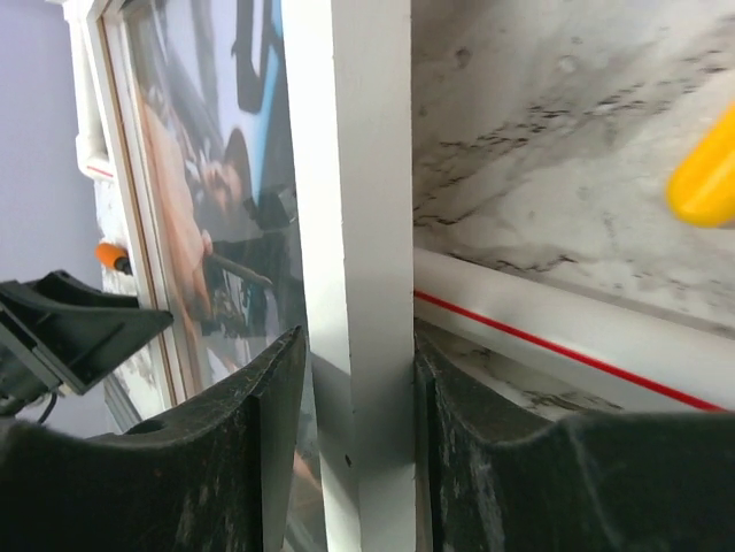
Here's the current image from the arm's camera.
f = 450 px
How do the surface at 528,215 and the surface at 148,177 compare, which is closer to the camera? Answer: The surface at 528,215.
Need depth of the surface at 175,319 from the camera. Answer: ~37.4 cm.
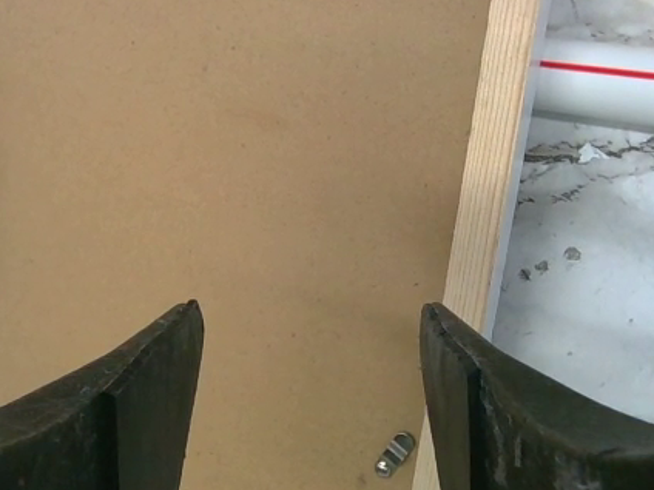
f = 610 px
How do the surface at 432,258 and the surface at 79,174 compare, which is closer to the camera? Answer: The surface at 432,258.
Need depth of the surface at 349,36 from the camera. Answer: ~21.8 cm.
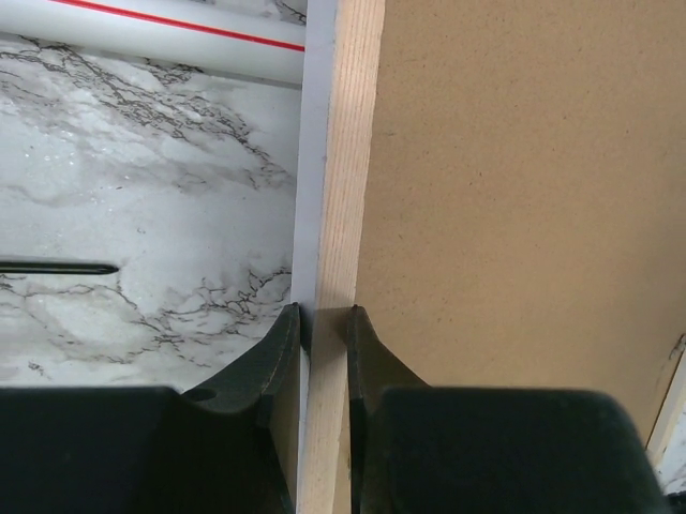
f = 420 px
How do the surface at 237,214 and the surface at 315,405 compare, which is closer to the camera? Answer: The surface at 315,405.
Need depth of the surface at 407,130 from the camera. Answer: ~15.7 cm.
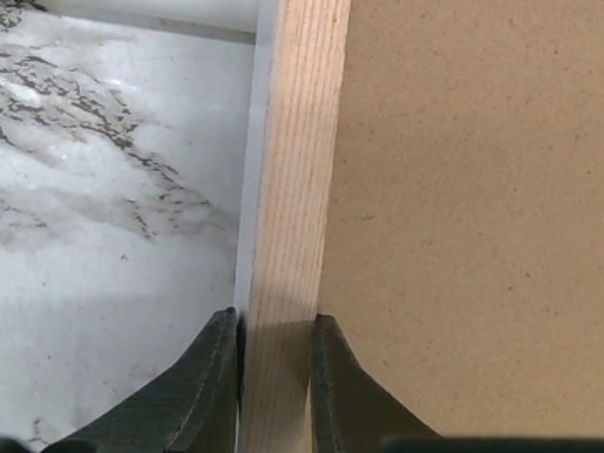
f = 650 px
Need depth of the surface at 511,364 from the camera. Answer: ~16.5 cm.
